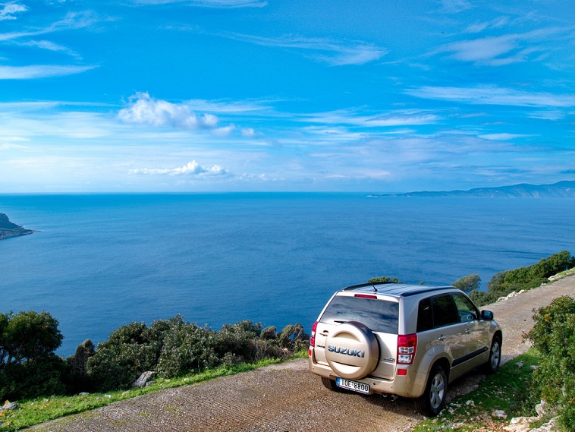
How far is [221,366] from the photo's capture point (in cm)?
859

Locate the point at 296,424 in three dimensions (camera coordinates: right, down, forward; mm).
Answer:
(121, 2891, 5943)

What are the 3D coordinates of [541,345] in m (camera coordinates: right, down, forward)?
(4.12, 2.10, 6.95)

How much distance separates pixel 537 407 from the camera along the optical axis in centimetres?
581

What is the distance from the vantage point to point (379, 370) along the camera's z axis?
5.97m

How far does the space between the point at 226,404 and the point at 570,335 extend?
4984 mm

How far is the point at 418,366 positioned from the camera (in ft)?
19.5

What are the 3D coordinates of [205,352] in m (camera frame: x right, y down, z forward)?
(-1.68, 2.82, 8.83)

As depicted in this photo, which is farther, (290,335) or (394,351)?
(290,335)

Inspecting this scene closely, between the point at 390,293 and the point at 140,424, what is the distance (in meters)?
3.98

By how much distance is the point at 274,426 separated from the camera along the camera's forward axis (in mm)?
5873

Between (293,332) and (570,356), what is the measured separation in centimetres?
1013

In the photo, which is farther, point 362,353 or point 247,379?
point 247,379

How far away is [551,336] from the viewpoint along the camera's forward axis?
6.20 meters

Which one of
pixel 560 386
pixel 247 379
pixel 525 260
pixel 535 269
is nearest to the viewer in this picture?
pixel 560 386

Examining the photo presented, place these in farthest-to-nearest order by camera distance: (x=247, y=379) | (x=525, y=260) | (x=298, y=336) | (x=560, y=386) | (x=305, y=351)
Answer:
1. (x=525, y=260)
2. (x=298, y=336)
3. (x=305, y=351)
4. (x=247, y=379)
5. (x=560, y=386)

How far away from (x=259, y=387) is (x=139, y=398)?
77.5 inches

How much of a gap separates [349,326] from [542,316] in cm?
360

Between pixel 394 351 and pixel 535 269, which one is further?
pixel 535 269

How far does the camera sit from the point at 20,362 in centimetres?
882

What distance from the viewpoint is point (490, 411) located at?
648 cm

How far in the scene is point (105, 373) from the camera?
890 centimetres

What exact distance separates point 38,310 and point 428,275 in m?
56.0
